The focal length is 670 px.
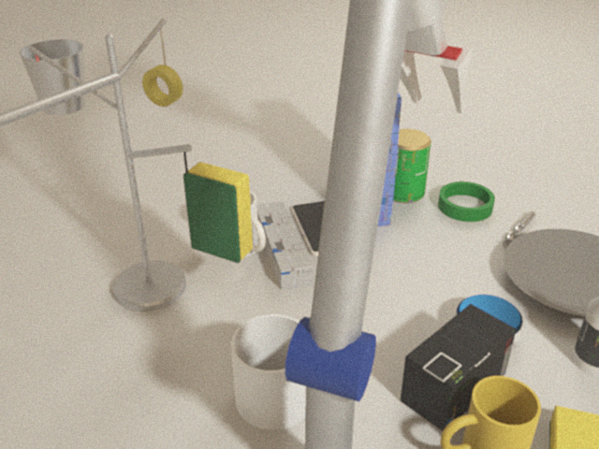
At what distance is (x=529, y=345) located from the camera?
0.880 metres

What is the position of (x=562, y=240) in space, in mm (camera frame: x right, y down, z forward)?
(407, 25, 1046)

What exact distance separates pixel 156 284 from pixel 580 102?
1.057m

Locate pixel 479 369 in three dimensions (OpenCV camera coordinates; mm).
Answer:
(203, 163, 760)

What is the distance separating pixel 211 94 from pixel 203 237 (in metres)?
0.756

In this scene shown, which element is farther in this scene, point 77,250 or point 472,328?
point 77,250

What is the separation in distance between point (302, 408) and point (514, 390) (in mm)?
234

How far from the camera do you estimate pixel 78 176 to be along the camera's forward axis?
1.244 m

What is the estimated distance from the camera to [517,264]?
0.999 m

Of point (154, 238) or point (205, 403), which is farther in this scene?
point (154, 238)

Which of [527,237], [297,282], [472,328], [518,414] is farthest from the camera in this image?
[527,237]

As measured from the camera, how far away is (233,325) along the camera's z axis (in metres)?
0.912

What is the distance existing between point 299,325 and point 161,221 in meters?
0.594

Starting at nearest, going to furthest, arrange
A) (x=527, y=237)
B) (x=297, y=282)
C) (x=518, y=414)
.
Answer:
(x=518, y=414) → (x=297, y=282) → (x=527, y=237)

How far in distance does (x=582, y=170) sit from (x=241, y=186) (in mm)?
748

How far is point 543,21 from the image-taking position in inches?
77.96

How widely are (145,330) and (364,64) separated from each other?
0.549 metres

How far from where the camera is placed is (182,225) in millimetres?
1109

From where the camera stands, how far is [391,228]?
110.1 centimetres

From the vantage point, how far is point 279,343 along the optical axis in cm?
81.5

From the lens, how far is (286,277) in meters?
0.962

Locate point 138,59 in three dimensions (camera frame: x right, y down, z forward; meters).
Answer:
(-0.412, -0.424, 1.733)

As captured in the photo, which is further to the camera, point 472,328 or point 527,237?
point 527,237
